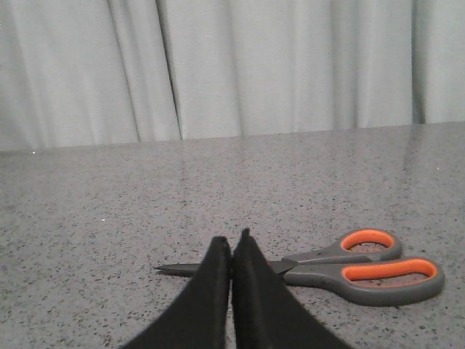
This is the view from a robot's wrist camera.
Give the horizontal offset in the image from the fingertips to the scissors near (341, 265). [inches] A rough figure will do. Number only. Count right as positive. 3
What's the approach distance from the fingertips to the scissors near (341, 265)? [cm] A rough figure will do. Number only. 11
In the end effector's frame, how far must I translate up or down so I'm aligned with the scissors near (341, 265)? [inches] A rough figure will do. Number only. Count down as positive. 3
